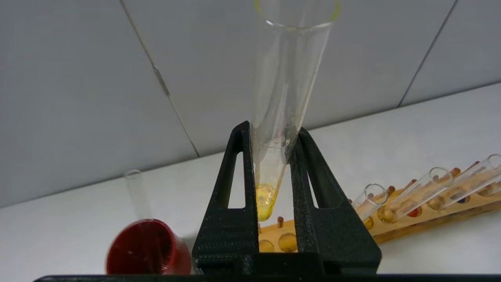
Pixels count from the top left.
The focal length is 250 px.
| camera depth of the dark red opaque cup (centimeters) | 33 |
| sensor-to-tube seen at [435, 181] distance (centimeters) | 31 |
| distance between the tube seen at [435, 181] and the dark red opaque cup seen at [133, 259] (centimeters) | 40 |
